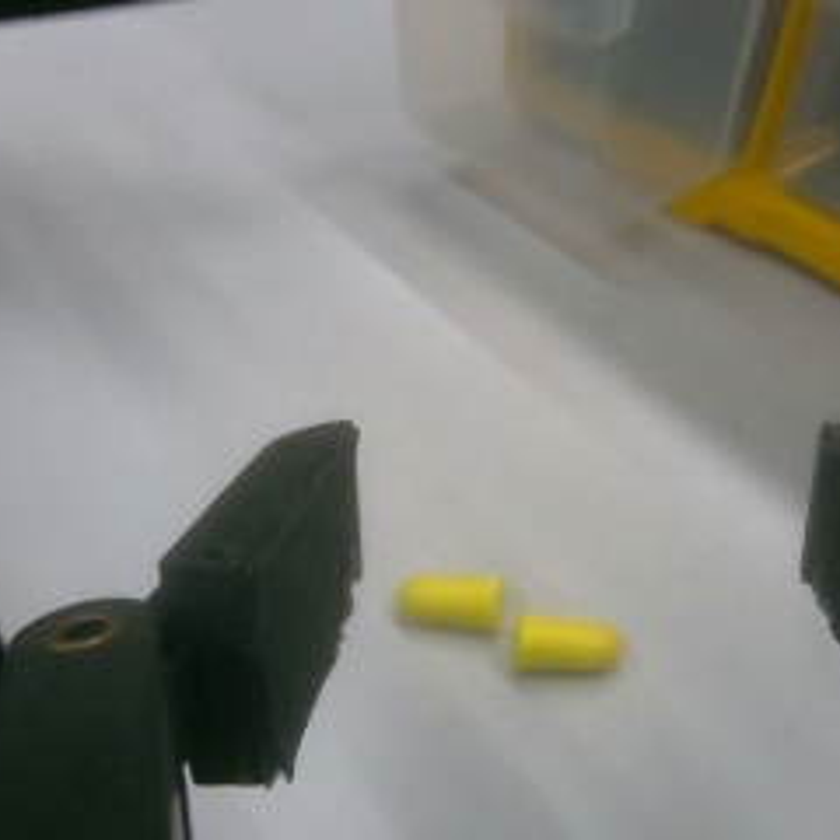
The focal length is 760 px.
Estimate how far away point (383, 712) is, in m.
0.170
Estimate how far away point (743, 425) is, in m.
0.239
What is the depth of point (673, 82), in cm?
23.9
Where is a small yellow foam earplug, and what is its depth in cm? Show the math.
Position in the image: (453, 603)
Edges: (400, 603), (502, 603)
Apparent span = 502 - 400 = 102 px
Actual span ~ 2.4 cm
Distance = focal length * actual span / apparent span = 760 * 2.4 / 102 = 17.9 cm
